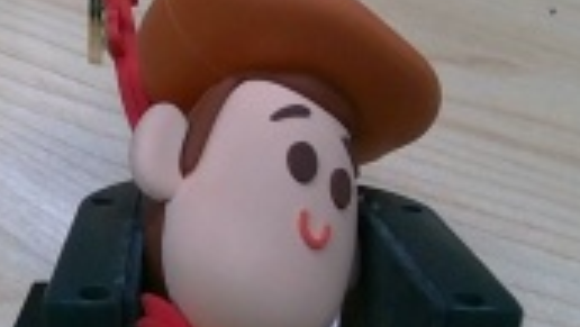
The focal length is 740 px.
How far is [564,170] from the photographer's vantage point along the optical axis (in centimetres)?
17.2

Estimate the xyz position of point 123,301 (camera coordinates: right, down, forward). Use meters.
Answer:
(-0.017, 0.014, 0.073)

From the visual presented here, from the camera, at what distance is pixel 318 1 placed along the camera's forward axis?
0.090 metres

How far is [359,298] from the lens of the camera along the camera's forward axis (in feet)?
0.316

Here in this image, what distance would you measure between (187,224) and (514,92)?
121 millimetres

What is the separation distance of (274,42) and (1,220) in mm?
86

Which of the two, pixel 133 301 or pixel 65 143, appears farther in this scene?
pixel 65 143

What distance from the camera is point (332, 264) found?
8.6 cm

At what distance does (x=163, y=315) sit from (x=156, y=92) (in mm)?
32

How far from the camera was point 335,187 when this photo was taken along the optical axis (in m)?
0.089

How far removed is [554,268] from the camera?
157 millimetres

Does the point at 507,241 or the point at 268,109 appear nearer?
the point at 268,109

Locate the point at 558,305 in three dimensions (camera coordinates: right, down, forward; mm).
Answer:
(53, 29, 153)

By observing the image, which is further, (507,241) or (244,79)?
(507,241)

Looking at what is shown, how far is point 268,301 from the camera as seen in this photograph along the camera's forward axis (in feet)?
0.262

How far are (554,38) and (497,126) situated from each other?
34 mm

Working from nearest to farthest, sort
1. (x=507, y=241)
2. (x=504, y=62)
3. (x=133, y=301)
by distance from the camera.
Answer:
(x=133, y=301), (x=507, y=241), (x=504, y=62)

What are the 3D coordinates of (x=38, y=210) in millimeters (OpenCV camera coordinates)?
(-54, 10, 151)

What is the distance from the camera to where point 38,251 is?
0.478 ft

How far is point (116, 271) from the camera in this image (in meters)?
0.077

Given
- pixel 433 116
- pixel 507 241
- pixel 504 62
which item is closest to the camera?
pixel 433 116

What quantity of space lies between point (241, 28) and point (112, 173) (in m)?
0.077

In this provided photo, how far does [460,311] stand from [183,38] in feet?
0.154
